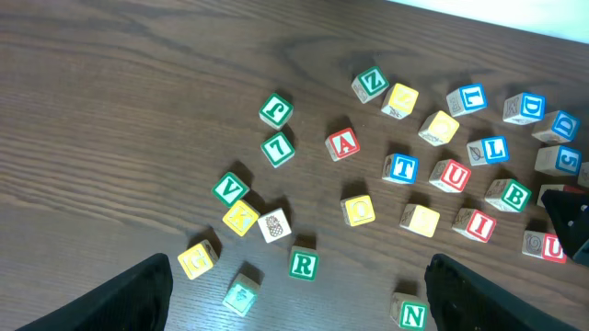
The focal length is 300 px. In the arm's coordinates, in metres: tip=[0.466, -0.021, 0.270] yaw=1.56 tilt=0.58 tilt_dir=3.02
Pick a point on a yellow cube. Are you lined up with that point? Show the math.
Yellow cube: pixel (242, 215)
Where the gripper would land: (279, 221)
Error right in the image ≈ -0.041 m
Error up in the image ≈ 0.008 m
Image right, in the arm's axes = (cos(yaw), sin(yaw)) = (cos(1.56), sin(1.56)) = (0.011, 1.000)
Image up, in the arm's axes = (-sin(yaw), cos(yaw)) = (-1.000, 0.011)
Move = error right × image right + error up × image up = -0.041 × (0.011, 1.000) + 0.008 × (-1.000, 0.011) = (-0.008, -0.041) m
Target = tip + move = (0.466, -0.021) + (-0.008, -0.041) = (0.458, -0.062) m
Distance to move = √((-0.008)² + (-0.041)²) = 0.042 m
Lined up (within 0.02 m)? 0.042 ≥ 0.02, so no
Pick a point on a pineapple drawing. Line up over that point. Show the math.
Pineapple drawing: pixel (272, 223)
Where the gripper would land: (279, 221)
Error right in the image ≈ -0.007 m
Error up in the image ≈ -0.002 m
Image right, in the arm's axes = (cos(yaw), sin(yaw)) = (cos(1.56), sin(1.56)) = (0.011, 1.000)
Image up, in the arm's axes = (-sin(yaw), cos(yaw)) = (-1.000, 0.011)
Move = error right × image right + error up × image up = -0.007 × (0.011, 1.000) + (-0.002) × (-1.000, 0.011) = (0.002, -0.007) m
Target = tip + move = (0.466, -0.021) + (0.002, -0.007) = (0.468, -0.028) m
Distance to move = √(0.002² + (-0.007)²) = 0.007 m
Already lined up (within 0.02 m)? 0.007 < 0.02, so yes
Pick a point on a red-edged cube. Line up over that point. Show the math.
Red-edged cube: pixel (342, 143)
Where the gripper would land: (279, 221)
Error right in the image ≈ 0.073 m
Error up in the image ≈ 0.091 m
Image right, in the arm's axes = (cos(yaw), sin(yaw)) = (cos(1.56), sin(1.56)) = (0.011, 1.000)
Image up, in the arm's axes = (-sin(yaw), cos(yaw)) = (-1.000, 0.011)
Move = error right × image right + error up × image up = 0.073 × (0.011, 1.000) + 0.091 × (-1.000, 0.011) = (-0.090, 0.074) m
Target = tip + move = (0.466, -0.021) + (-0.090, 0.074) = (0.376, 0.053) m
Distance to move = √((-0.090)² + 0.074²) = 0.117 m
Already lined up (within 0.02 m)? 0.117 ≥ 0.02, so no
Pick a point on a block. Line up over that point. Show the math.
Block: pixel (438, 129)
Where the gripper would land: (279, 221)
Error right in the image ≈ 0.190 m
Error up in the image ≈ 0.111 m
Image right, in the arm's axes = (cos(yaw), sin(yaw)) = (cos(1.56), sin(1.56)) = (0.011, 1.000)
Image up, in the arm's axes = (-sin(yaw), cos(yaw)) = (-1.000, 0.011)
Move = error right × image right + error up × image up = 0.190 × (0.011, 1.000) + 0.111 × (-1.000, 0.011) = (-0.109, 0.191) m
Target = tip + move = (0.466, -0.021) + (-0.109, 0.191) = (0.357, 0.170) m
Distance to move = √((-0.109)² + 0.191²) = 0.220 m
Already lined up (within 0.02 m)? 0.220 ≥ 0.02, so no
